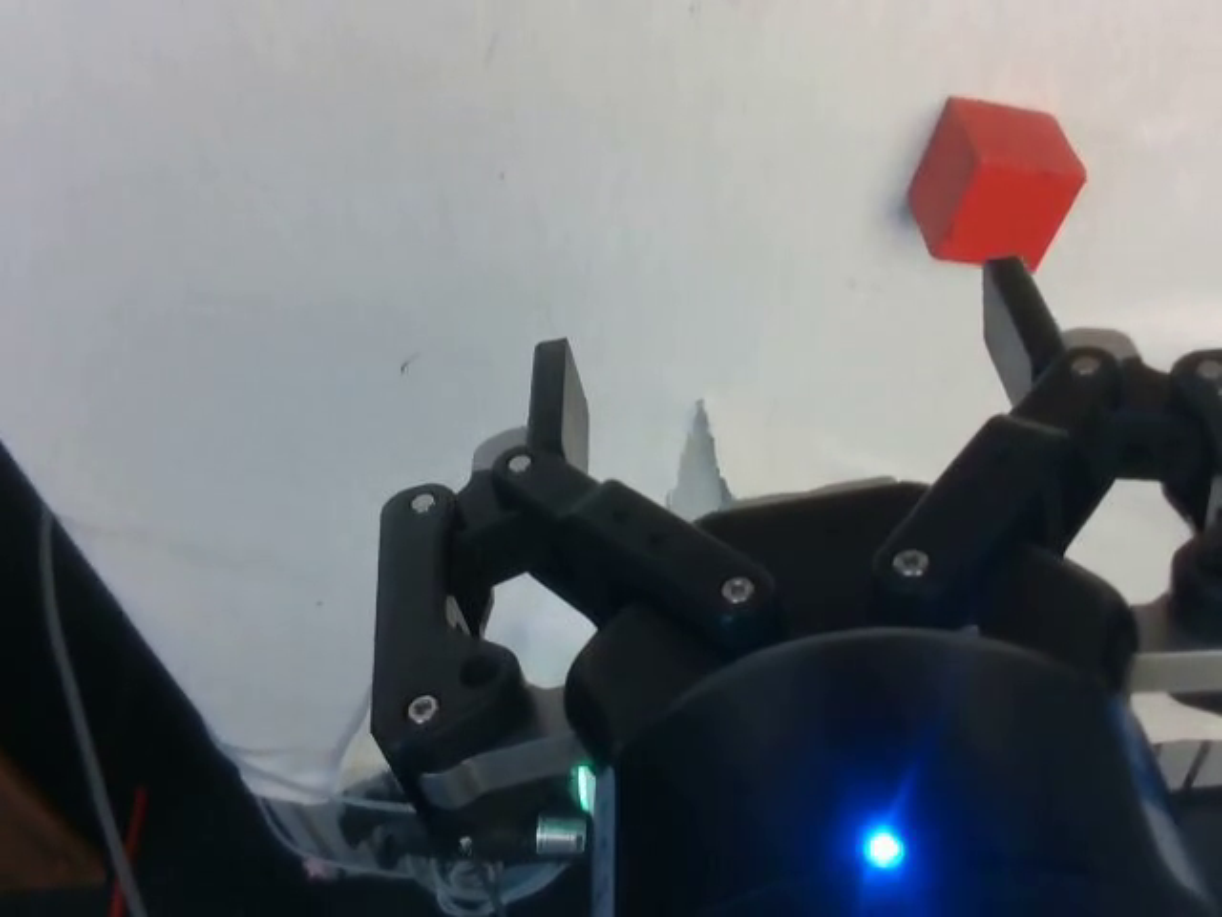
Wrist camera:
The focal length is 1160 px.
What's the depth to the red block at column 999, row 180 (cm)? 47.1 centimetres.
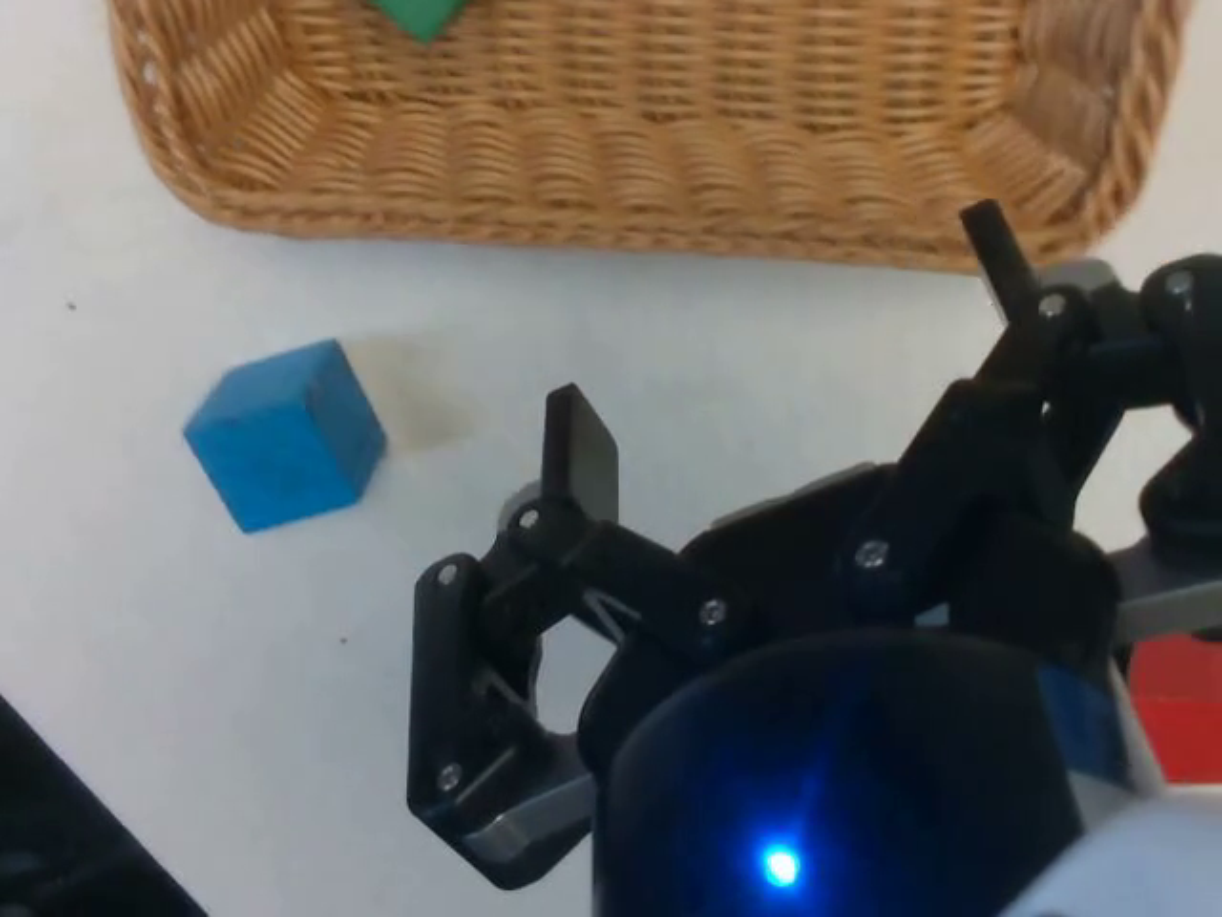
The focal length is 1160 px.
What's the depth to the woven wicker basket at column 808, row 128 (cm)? 38.2 centimetres.
